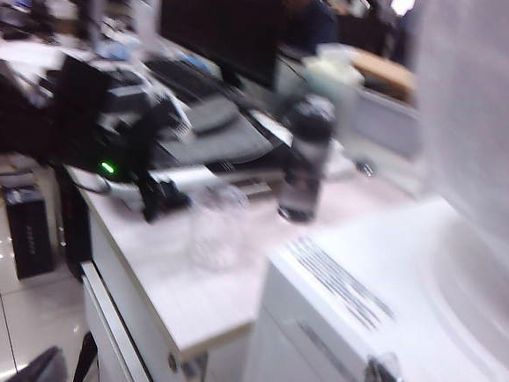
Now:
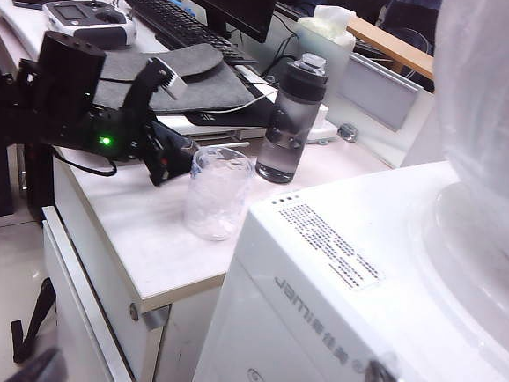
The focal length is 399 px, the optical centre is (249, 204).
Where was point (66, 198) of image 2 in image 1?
[103, 254]
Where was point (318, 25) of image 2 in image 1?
[325, 68]
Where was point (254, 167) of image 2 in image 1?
[276, 210]
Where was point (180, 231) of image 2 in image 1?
[210, 279]
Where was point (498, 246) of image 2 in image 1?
[507, 279]
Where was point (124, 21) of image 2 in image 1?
[145, 84]
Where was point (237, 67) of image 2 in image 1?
[252, 115]
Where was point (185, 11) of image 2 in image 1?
[201, 69]
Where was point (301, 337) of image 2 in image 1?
[328, 380]
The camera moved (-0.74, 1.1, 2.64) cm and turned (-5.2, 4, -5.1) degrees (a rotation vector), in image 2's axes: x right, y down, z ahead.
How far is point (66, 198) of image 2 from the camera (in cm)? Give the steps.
Match in image 1: (103, 254)
Lens distortion: small
With the camera's turn undone = (103, 254) rotated by (5.2, -4, 5.1) degrees = (69, 204)
Parallax in y = 204 - 198 = 6 px, too small to triangulate
Estimated depth ≈ 67.6 cm
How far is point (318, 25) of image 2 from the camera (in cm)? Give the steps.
Match in image 1: (325, 68)
Lens distortion: small
With the camera's turn undone = (325, 68) rotated by (5.2, -4, 5.1) degrees = (312, 34)
Parallax in y = 34 - 25 = 9 px, too small to triangulate
Estimated depth ≈ 97.8 cm
